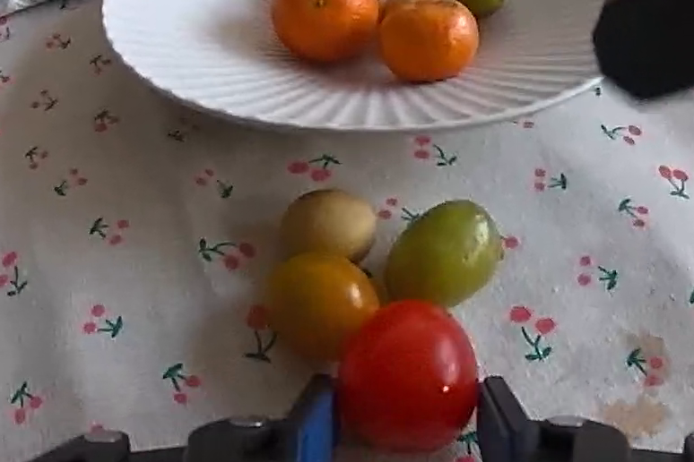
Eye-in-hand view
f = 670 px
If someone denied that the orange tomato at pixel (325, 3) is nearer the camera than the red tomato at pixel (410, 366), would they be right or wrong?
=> right
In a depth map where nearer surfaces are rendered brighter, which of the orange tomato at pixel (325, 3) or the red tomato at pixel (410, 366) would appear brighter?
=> the red tomato
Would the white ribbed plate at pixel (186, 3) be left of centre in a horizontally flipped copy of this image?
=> no
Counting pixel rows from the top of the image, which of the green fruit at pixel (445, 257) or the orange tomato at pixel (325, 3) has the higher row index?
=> the green fruit
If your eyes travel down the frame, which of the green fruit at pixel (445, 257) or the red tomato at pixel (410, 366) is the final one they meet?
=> the red tomato
